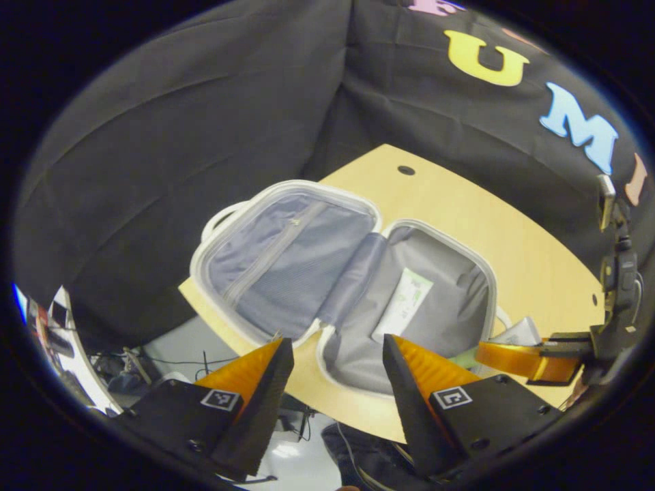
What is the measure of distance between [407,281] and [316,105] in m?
1.084

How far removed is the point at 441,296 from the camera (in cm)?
34.2

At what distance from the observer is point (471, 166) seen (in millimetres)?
768

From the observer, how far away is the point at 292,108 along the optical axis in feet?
2.723

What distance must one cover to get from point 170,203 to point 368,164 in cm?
74.7

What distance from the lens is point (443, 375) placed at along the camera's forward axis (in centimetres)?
8.0

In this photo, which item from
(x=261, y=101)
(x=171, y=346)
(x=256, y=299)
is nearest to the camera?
(x=256, y=299)

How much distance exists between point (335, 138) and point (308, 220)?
1052mm

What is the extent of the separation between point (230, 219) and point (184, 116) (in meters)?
0.549

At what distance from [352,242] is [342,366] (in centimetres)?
22.5

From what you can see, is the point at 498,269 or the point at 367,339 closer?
the point at 367,339

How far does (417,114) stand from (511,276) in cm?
87.0

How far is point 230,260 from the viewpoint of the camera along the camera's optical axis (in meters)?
0.325

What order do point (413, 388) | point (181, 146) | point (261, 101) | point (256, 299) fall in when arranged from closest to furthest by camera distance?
1. point (413, 388)
2. point (256, 299)
3. point (181, 146)
4. point (261, 101)

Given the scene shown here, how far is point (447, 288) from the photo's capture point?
351mm

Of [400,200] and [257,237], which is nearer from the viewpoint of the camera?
[257,237]

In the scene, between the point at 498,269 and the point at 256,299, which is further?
the point at 498,269

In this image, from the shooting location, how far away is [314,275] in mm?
319

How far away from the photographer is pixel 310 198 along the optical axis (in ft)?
1.399

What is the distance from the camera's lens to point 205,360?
948 millimetres

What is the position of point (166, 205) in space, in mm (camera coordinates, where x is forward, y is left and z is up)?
(649, 613, 174)

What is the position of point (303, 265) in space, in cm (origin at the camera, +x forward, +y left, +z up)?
(33.0, 3.6, -3.5)

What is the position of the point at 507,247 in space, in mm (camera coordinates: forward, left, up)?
(469, -516, -2)
